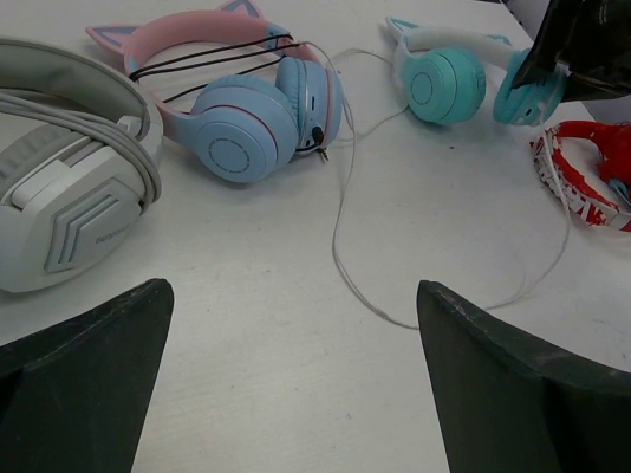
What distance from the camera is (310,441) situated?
30.4cm

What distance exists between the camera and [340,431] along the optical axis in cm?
31.4

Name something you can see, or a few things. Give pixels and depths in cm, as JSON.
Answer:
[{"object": "grey-white headset", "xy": [46, 187], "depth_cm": 23.1}]

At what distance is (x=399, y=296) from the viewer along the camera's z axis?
0.388 m

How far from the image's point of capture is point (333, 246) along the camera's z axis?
1.290 feet

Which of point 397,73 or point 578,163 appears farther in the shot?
point 578,163

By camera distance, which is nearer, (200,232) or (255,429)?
(255,429)

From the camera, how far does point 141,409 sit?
4.93 inches

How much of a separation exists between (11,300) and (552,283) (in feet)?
1.497

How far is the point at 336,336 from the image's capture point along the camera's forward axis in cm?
35.0

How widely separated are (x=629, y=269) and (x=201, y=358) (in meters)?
0.464

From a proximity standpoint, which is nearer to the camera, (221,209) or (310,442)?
(310,442)

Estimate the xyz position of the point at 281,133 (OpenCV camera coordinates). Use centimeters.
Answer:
(-2.5, -7.8, 35.0)

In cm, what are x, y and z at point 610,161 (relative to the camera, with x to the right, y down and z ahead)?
(35.8, -9.1, 56.3)

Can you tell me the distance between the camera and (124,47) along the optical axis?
396mm

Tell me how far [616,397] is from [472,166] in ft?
1.592

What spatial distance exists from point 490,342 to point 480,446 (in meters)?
0.023

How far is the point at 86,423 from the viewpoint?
0.310 ft
